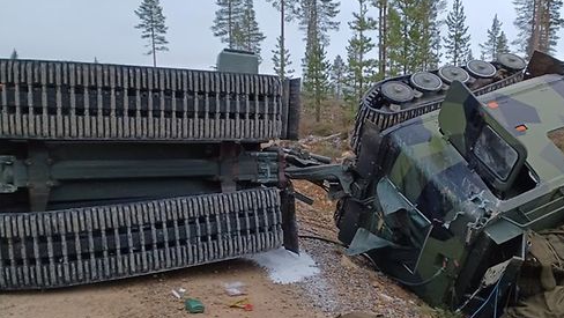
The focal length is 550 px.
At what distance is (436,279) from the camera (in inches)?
236

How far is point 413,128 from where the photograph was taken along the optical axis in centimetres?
686

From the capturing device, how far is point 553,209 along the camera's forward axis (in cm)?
608

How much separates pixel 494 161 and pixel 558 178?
0.91 m

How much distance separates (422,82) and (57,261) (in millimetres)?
5212

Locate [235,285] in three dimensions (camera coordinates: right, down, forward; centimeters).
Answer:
(-44, 121, 537)

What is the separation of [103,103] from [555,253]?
4752mm

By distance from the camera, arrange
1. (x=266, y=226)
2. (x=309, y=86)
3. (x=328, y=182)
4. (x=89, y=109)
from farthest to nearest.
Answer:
(x=309, y=86)
(x=328, y=182)
(x=266, y=226)
(x=89, y=109)

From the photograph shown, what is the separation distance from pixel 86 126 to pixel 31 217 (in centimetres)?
90

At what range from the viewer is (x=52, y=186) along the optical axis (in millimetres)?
5252

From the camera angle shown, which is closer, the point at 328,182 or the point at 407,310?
the point at 407,310

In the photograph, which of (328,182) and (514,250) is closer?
(514,250)

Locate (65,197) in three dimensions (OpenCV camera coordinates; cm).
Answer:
(-200, 36, 540)

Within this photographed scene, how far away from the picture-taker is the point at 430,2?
34351mm

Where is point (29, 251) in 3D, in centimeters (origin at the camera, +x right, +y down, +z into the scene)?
(-214, 80, 499)

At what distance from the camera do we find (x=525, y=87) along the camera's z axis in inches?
291

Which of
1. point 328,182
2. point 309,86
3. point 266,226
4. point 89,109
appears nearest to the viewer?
point 89,109

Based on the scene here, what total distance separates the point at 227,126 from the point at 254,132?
1.04 ft

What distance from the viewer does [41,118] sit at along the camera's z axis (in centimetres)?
496

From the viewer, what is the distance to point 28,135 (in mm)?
4941

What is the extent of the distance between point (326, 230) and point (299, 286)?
3.31 metres

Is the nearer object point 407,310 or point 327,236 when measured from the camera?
point 407,310

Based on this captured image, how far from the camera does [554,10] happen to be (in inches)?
1188
